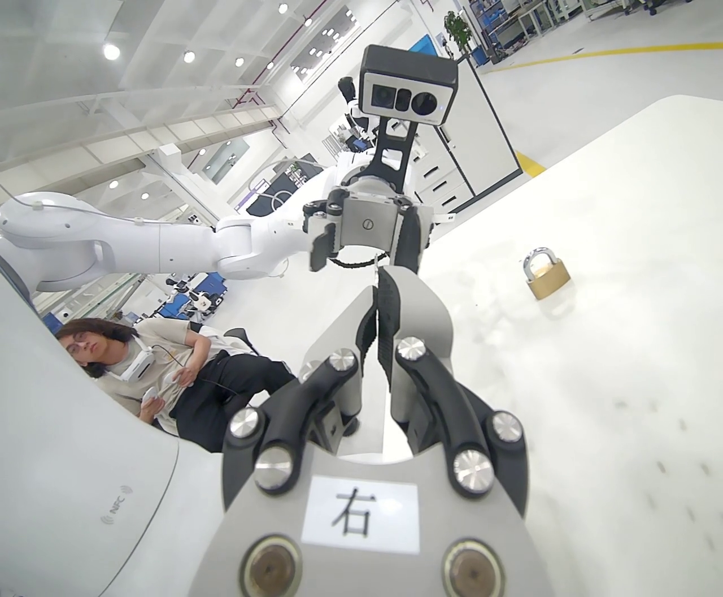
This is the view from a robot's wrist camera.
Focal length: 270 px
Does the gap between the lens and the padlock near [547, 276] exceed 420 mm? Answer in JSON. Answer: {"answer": false}
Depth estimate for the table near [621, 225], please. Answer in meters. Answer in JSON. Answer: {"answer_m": 0.301}
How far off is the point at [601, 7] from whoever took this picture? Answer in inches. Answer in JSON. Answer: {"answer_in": 116.0}
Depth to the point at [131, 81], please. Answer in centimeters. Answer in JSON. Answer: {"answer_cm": 325.7}
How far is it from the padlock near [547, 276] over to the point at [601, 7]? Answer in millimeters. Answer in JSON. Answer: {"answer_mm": 5178}
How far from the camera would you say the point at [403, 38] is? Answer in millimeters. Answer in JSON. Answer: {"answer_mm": 4897}
